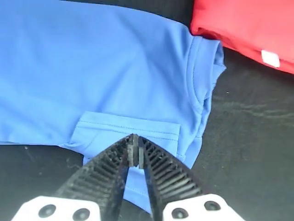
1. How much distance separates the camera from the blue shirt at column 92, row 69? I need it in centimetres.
~22.6 centimetres
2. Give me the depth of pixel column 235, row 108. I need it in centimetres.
~23.6 centimetres
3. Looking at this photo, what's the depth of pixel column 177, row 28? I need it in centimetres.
~20.0 centimetres
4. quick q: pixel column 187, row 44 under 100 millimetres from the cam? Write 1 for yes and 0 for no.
0
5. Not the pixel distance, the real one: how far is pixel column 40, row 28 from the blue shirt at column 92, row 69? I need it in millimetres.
~68 millimetres
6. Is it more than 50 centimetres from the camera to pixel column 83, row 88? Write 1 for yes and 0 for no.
0
